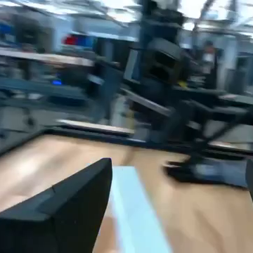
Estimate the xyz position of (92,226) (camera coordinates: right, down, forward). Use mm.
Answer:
(-12, 37, 87)

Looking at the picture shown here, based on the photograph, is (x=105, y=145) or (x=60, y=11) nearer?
(x=105, y=145)

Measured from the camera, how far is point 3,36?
371.2cm

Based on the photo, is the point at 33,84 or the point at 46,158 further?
the point at 33,84

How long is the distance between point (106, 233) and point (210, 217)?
0.699 feet

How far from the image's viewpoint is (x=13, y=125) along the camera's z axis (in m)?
3.21

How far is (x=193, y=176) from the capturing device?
1.936 feet

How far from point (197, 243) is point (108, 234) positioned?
0.509 ft

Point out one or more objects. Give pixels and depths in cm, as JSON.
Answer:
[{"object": "gloves", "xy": [209, 171], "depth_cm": 60.4}, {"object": "strip", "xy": [132, 210], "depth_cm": 45.5}]

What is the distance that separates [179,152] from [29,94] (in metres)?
2.92

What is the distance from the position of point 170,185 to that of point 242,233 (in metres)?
0.20

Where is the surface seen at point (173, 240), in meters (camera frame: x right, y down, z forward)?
(0.081, 0.197, 0.382)

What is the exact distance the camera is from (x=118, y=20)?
11.952ft

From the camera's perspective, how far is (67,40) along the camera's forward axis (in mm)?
3714

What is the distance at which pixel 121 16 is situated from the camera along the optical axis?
363.1 cm

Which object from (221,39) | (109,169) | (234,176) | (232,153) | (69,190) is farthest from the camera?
(221,39)

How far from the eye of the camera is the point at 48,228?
59 mm

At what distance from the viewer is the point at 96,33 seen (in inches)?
147.16
